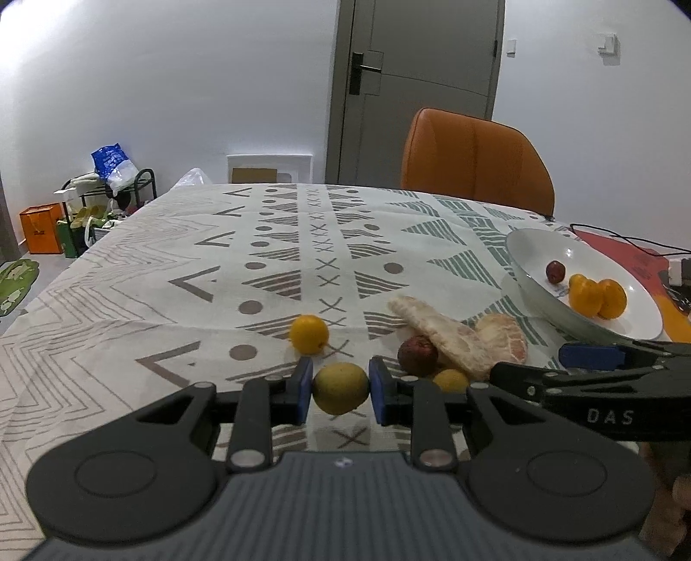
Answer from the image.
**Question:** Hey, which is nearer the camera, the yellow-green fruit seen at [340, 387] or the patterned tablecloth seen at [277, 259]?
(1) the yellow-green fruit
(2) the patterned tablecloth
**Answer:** 1

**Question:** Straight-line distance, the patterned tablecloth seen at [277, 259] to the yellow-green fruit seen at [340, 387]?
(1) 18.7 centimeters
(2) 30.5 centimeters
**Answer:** 1

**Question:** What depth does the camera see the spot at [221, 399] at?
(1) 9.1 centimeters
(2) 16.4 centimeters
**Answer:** 1

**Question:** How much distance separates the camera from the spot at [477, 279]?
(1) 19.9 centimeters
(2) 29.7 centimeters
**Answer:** 2

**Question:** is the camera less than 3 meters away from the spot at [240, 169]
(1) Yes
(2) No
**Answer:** 1

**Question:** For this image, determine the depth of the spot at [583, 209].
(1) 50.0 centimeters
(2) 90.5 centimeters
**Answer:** 2

